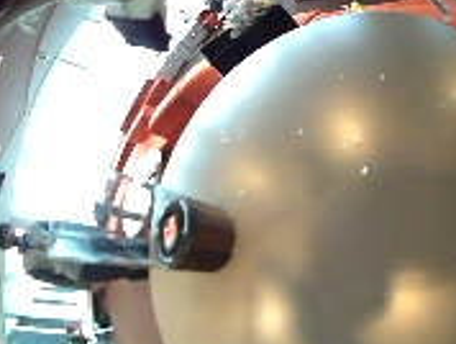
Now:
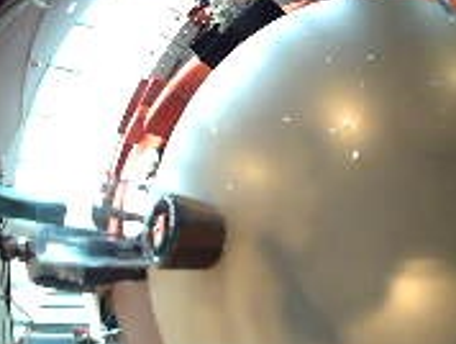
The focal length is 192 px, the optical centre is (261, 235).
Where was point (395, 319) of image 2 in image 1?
[395, 326]
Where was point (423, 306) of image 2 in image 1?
[421, 315]
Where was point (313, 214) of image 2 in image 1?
[321, 224]
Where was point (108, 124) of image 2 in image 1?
[112, 122]
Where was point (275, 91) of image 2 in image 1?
[287, 102]
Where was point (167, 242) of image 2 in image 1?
[179, 244]
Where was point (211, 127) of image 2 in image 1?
[223, 131]
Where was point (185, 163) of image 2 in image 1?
[197, 166]
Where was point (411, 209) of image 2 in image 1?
[412, 223]
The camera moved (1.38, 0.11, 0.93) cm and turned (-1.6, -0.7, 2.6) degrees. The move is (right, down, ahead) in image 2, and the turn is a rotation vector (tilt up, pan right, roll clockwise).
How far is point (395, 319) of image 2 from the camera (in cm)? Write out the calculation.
Match in image 1: (395, 326)
Lens distortion: too large to triangulate
Depth ≈ 14.6 cm
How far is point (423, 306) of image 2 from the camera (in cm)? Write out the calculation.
Match in image 1: (421, 315)
Lens distortion: too large to triangulate
Depth ≈ 13.2 cm
